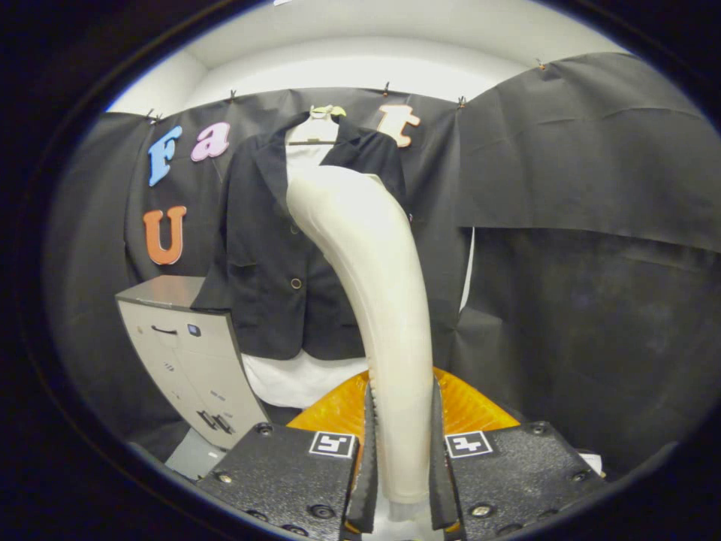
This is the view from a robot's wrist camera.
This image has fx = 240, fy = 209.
camera to the dark jacket at (273, 255) longer than camera to the surface at (469, 314)? (Y/N)
N
The surface at (608, 311) and the surface at (447, 265): which one is nearer to the camera? Tell me briefly.
the surface at (608, 311)
From the camera's point of view, is the surface at (396, 320) more than 0.08 m away? (Y/N)
Y
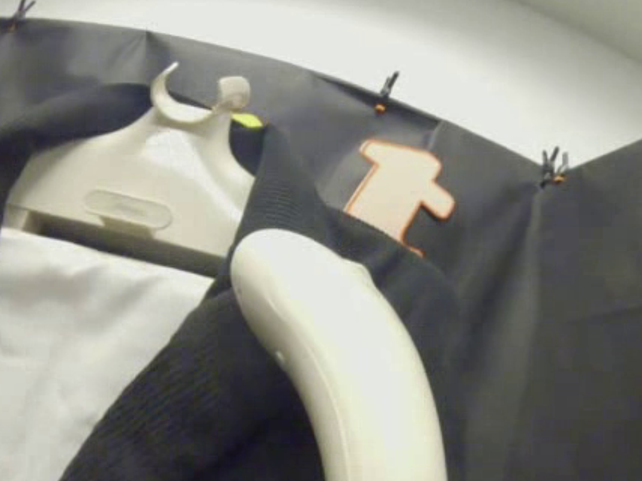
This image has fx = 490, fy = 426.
camera to the black knit cardigan at (148, 442) longer than camera to the garment steamer at (364, 442)? (Y/N)
Y
The surface at (336, 173) and the white inner garment at (63, 381): which one is nearer to the camera? Tell me briefly.
the white inner garment at (63, 381)
From the camera's point of view, is the surface at (627, 182) more than 2 m away? (Y/N)
N
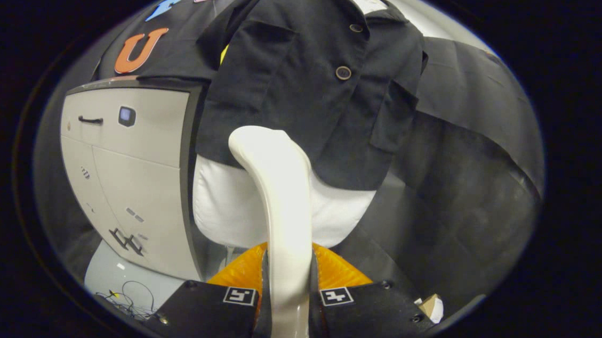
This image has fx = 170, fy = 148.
camera to the black short-sleeved button-front shirt at (293, 82) longer than camera to the matching marker at (336, 296)? (Y/N)
Y
The small square black-and-white marker at (239, 295) and the surface at (286, 49): which one is nearer to the camera? Tell me briefly.
the small square black-and-white marker at (239, 295)
From the camera's point of view, is the surface at (409, 112) more than 0.13 m away? (Y/N)
Y
